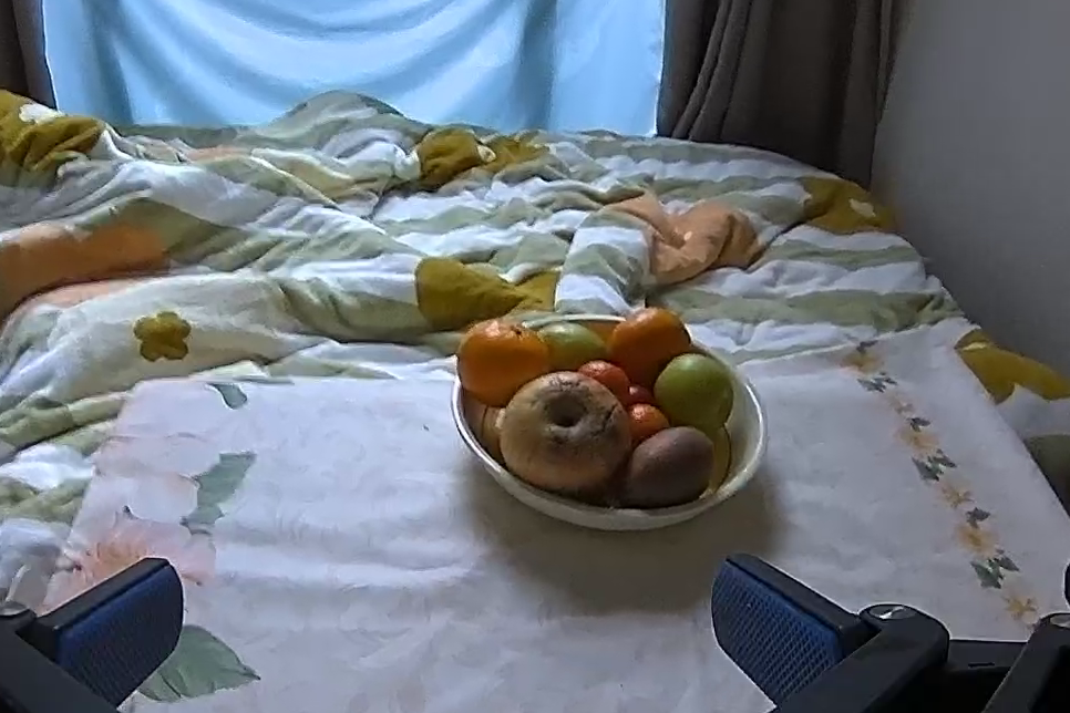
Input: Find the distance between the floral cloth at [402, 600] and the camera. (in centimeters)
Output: 42.0 centimeters.
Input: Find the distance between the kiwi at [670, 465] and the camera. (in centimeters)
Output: 43.4 centimeters.
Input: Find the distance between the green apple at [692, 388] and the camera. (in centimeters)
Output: 49.5 centimeters.
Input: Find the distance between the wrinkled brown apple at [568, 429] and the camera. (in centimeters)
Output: 43.6 centimeters.
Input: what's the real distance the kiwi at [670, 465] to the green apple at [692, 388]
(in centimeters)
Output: 8.0 centimeters.
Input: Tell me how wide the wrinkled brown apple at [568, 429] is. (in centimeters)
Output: 7.7 centimeters.
